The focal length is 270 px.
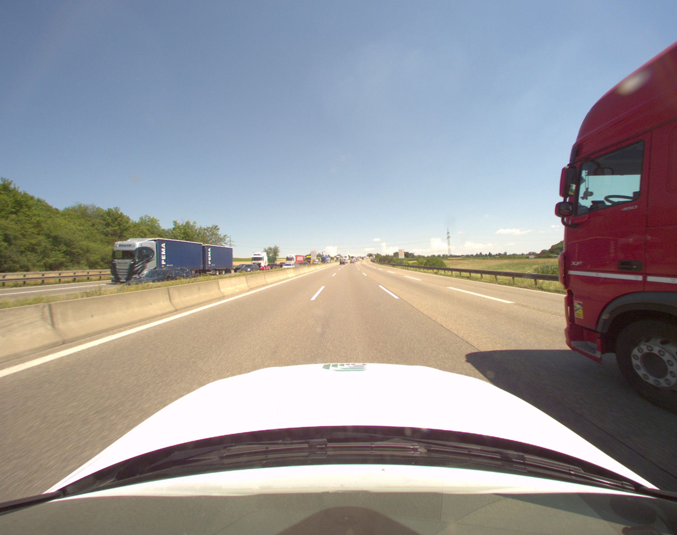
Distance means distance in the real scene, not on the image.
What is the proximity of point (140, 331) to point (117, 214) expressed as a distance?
60.4 meters

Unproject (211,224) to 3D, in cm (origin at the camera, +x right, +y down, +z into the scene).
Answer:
(-3364, -1120, 7239)

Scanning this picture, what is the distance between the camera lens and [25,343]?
484 cm

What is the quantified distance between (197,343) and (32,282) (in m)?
33.5

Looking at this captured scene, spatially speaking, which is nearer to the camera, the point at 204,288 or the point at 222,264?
the point at 204,288

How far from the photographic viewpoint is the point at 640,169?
292cm

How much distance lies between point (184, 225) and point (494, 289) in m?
73.5

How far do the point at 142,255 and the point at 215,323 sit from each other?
2152cm

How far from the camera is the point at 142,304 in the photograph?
25.3ft

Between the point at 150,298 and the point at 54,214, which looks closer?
the point at 150,298

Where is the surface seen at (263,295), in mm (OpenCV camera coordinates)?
(-3618, 1301, 13259)

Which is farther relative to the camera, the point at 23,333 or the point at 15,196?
the point at 15,196

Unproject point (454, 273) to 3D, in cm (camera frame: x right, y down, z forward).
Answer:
(1165, 57, 2699)

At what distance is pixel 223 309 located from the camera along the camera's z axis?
922 centimetres

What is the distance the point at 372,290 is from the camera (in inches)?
563

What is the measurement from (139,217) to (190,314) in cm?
7559

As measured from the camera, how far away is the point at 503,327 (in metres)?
6.23

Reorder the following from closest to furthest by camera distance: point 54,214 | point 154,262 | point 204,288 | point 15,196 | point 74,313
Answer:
1. point 74,313
2. point 204,288
3. point 154,262
4. point 15,196
5. point 54,214

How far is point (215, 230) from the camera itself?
241ft

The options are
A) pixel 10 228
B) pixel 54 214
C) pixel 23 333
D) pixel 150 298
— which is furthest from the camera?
pixel 54 214

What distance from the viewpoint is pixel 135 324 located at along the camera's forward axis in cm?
705

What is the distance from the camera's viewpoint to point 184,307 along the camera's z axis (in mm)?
9395

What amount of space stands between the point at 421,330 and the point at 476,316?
245 cm
